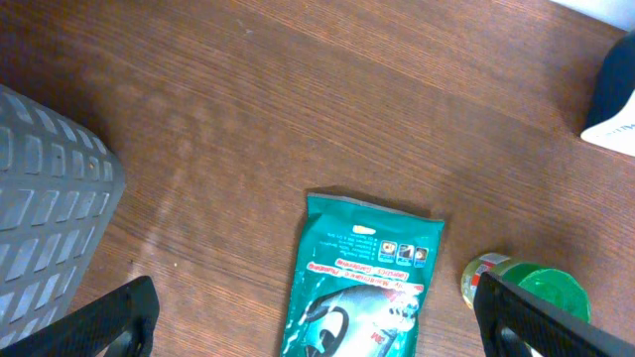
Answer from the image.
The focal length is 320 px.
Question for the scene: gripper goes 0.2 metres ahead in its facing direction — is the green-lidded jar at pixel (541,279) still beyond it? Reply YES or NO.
NO
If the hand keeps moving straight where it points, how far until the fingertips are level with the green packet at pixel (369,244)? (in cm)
approximately 18.1 centimetres
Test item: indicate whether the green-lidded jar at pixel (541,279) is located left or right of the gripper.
right
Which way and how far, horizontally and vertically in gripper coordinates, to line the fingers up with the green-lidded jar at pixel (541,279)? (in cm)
17.9 centimetres to the right, 11.3 centimetres down
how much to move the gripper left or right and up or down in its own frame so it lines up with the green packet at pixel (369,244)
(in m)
0.050 metres to the right, 0.122 metres down
